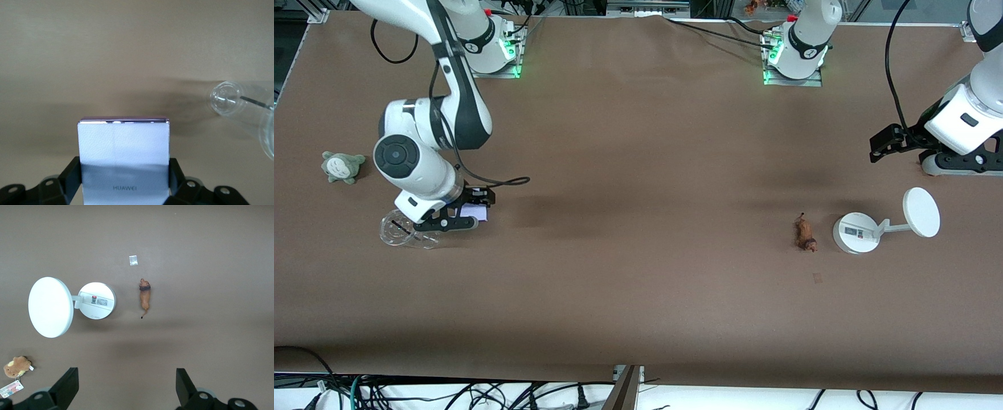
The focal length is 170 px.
<question>checking depth order, the tag at column 11, row 389 or the lion at column 145, row 296 nearer the camera?</question>
<answer>the lion</answer>
<question>What's the camera's distance to point column 266, row 275? (Unit: metres) Roughly is fine.</question>
<answer>0.53m</answer>
<question>Can you estimate how far the lion at column 145, row 296 is from the tag at column 11, row 389? (Unit: metres) Roughly is fine.</question>
<answer>0.59m</answer>
<question>From this vantage point, how far off is point column 40, row 218? (Unit: metres) Roughly is fine.</question>
<answer>0.52m</answer>
<question>Is point column 172, row 297 more distant from the camera than 0.7m?</question>
<answer>no</answer>
